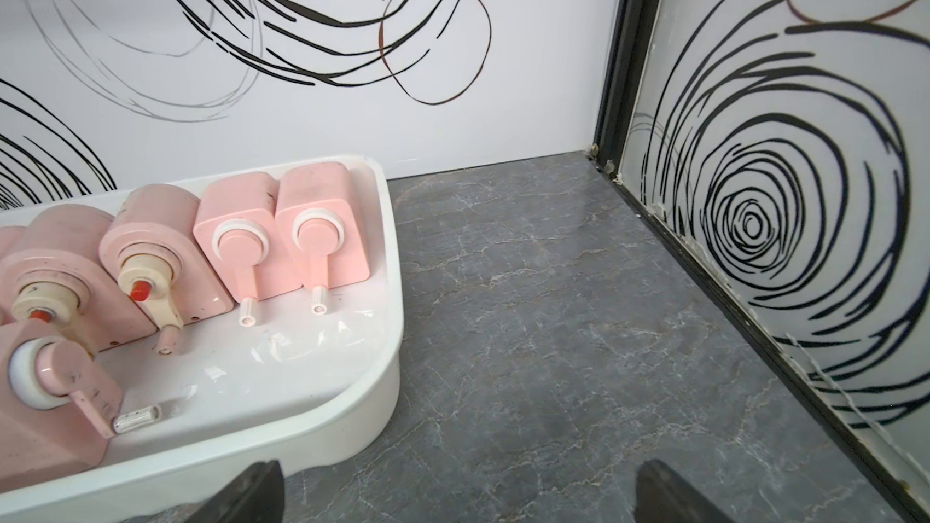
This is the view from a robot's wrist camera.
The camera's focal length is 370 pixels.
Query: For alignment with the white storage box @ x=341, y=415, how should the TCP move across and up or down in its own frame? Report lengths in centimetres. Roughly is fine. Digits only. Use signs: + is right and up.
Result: (-5, -3)
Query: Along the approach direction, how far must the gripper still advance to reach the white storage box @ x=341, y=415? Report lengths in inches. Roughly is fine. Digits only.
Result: 2
